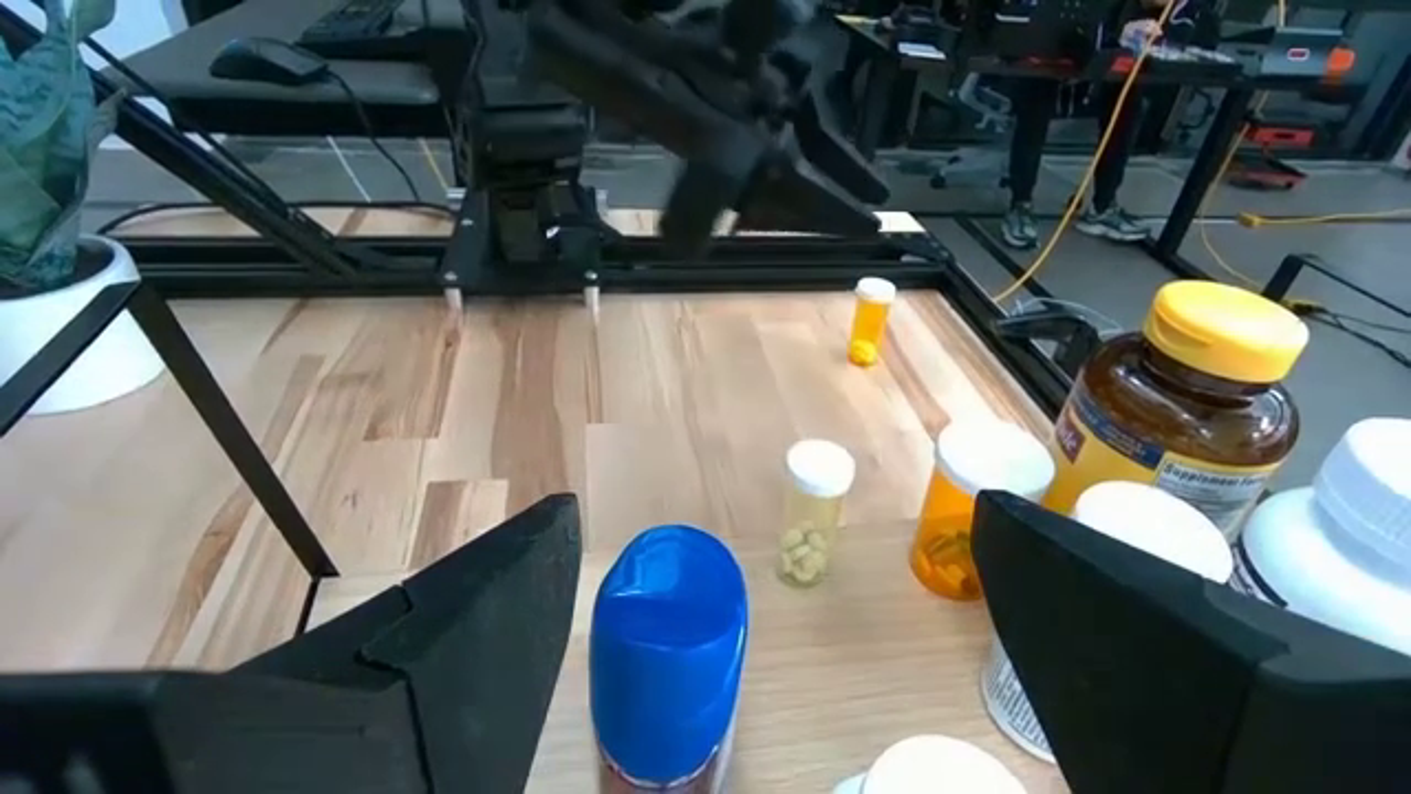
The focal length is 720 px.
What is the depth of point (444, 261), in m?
0.567
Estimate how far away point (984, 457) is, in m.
0.277
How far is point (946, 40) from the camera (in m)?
2.200
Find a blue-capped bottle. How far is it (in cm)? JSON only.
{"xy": [669, 651], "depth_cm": 17.0}
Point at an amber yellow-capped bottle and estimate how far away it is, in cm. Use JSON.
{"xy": [1182, 417], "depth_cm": 24.4}
